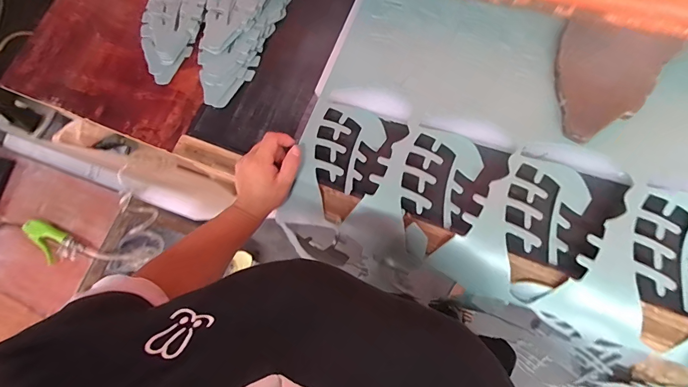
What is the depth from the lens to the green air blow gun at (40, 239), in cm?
89.7
